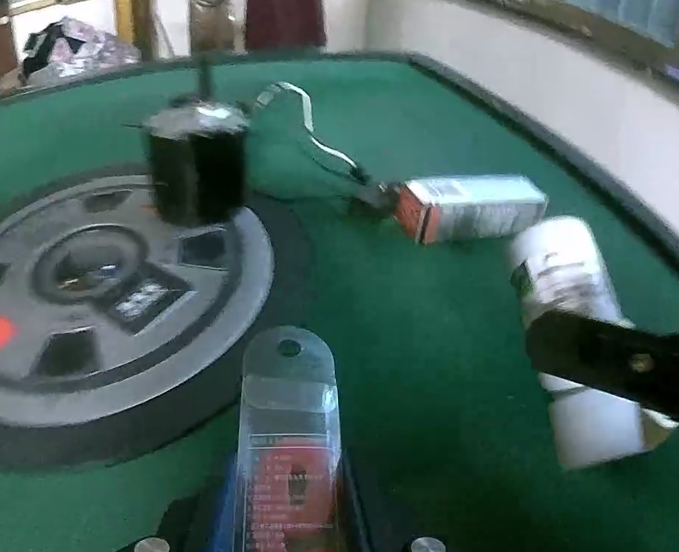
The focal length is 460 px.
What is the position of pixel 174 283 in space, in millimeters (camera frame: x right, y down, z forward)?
(-76, 2, 200)

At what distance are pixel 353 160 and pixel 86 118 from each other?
25.4cm

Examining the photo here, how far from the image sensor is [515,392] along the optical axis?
0.177m

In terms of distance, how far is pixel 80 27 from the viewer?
123.7 cm

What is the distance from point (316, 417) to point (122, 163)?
0.258 metres

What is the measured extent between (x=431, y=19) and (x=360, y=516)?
1.695 m

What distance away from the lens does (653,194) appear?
34.28 inches

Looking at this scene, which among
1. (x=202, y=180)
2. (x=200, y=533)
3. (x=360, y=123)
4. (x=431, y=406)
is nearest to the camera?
(x=200, y=533)

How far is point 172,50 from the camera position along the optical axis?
171.7 centimetres

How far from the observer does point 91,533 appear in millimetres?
110

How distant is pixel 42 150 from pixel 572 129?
1.172 metres

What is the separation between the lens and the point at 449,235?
247 millimetres

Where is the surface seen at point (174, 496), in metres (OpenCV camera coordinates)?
(-0.053, 0.070, 0.126)

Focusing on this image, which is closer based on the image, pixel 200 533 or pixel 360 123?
pixel 200 533

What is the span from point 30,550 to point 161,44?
6.656ft

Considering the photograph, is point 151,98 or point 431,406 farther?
point 151,98

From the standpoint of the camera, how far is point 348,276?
219 millimetres

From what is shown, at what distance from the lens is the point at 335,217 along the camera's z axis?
0.258 metres

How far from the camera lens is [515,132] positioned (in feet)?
1.413

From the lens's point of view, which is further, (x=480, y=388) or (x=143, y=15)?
(x=143, y=15)

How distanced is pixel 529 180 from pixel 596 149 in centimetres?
86.2

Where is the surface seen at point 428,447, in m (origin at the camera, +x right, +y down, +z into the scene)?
(0.033, 0.060, 0.154)

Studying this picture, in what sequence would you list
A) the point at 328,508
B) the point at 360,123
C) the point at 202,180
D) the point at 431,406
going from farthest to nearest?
the point at 360,123 > the point at 202,180 > the point at 431,406 > the point at 328,508
